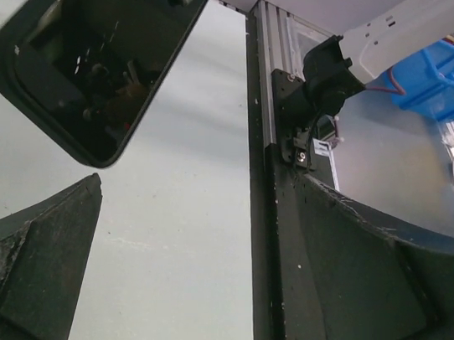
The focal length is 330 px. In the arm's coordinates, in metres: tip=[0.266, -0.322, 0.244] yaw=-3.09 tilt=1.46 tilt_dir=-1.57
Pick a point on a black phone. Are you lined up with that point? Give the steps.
Black phone: pixel (83, 57)
Going straight down, the gripper lands at: (106, 273)
Gap right in the picture ~ -0.059 m
Gap up in the picture ~ 0.038 m
Picture right, in the arm's axes = (cos(yaw), sin(yaw)) = (cos(-3.09), sin(-3.09)) = (-0.999, -0.052)
Picture up, in the arm's axes = (-sin(yaw), cos(yaw)) = (0.052, -0.999)
Move = gap right * picture right + gap up * picture up = -0.059 * (-0.999, -0.052) + 0.038 * (0.052, -0.999) = (0.061, -0.035) m
New position = tip + move = (0.266, -0.322) + (0.061, -0.035) = (0.327, -0.357) m
Length of the move = sqrt(0.061**2 + (-0.035)**2) = 0.070 m
Lined up (within 0.02 m)? 0.070 >= 0.02, so no
